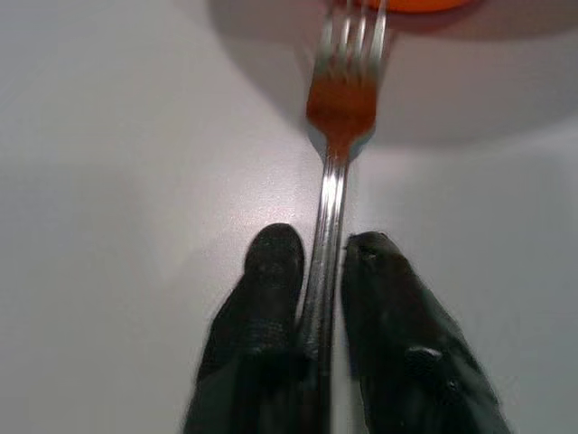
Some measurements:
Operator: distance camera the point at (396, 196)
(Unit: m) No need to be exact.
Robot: 0.11 meters
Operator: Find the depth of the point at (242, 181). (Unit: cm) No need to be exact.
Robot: 11 centimeters
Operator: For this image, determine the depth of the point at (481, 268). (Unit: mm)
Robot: 101 millimeters
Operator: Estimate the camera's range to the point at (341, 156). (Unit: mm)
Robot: 106 millimeters
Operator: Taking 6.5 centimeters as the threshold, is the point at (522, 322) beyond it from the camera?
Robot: yes
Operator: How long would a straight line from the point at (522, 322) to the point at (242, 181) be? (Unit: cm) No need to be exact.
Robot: 9 centimeters
